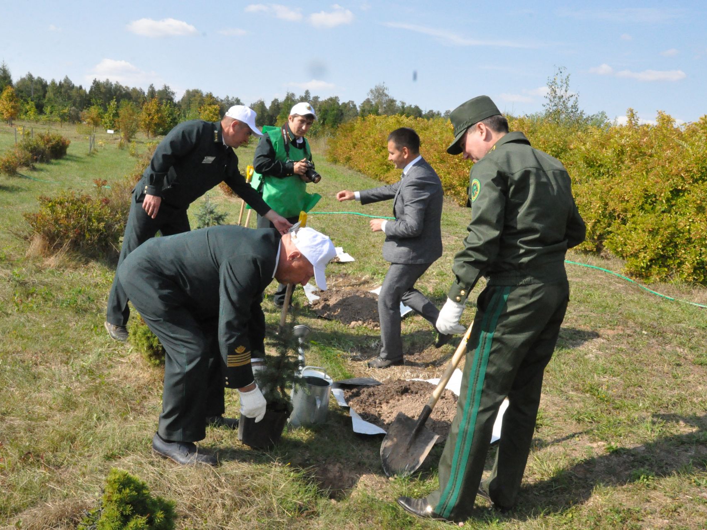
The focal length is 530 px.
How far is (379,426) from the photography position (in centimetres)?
364

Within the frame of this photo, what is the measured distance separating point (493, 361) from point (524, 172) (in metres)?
0.88

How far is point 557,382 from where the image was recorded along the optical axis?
4.17m

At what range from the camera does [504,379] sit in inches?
98.4

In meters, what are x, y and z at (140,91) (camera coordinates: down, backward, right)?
(-19.14, -57.54, -23.42)

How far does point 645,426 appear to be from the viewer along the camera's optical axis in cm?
352

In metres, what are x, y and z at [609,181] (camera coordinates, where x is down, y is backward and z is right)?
(-1.37, -8.75, 4.21)

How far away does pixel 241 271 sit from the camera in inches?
97.4

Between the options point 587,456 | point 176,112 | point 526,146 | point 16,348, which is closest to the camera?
point 526,146

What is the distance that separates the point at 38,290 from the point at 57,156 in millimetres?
15182

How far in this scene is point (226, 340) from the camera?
2.56m

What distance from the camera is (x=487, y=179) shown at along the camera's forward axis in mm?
2379

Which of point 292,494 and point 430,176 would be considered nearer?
point 292,494

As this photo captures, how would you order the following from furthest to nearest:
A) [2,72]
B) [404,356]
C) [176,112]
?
[2,72] → [176,112] → [404,356]

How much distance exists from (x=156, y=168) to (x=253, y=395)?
6.95ft

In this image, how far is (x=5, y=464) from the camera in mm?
2702

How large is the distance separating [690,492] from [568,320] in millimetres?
2770

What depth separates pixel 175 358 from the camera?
9.08 ft

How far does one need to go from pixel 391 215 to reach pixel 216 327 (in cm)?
867

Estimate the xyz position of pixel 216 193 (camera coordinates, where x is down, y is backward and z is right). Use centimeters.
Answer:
(-204, -1503, -392)

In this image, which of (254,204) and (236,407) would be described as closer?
(236,407)

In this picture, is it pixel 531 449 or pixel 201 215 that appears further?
pixel 201 215

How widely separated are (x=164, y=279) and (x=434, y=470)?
1934mm
